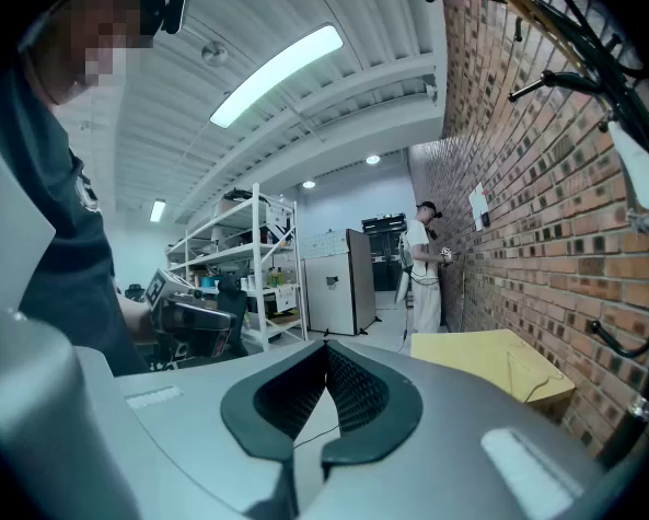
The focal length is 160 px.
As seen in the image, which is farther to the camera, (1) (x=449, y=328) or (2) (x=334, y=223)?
(2) (x=334, y=223)

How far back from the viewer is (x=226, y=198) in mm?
1823

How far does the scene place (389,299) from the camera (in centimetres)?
460.6

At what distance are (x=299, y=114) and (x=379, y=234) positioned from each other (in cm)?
514.2

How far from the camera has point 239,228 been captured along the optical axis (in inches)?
87.35

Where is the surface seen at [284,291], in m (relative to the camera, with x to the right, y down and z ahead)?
(-0.405, 0.317, 1.610)

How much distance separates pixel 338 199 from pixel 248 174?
15.203 feet

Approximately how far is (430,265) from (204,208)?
4394 millimetres

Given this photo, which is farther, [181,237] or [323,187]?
[323,187]

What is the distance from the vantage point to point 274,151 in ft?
6.835

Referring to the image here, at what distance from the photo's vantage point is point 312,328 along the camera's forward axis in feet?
10.148

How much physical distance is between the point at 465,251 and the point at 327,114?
6.931ft

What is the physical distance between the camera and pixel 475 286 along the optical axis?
3.831 feet

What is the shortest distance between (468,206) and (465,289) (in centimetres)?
88.5

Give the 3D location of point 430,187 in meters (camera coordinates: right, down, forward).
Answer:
(1.936, -1.326, 2.566)

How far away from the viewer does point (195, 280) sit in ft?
7.671

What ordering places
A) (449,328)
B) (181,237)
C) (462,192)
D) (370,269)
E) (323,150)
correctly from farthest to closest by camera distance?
(181,237)
(370,269)
(449,328)
(323,150)
(462,192)

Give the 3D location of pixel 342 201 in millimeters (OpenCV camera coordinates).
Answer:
(706, -2356, 6460)

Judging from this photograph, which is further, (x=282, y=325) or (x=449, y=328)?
(x=449, y=328)

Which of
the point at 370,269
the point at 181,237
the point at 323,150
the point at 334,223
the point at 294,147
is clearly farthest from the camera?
the point at 334,223

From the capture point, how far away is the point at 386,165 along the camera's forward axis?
5.620 metres

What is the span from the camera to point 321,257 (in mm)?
2972

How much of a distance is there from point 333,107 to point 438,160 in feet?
4.740
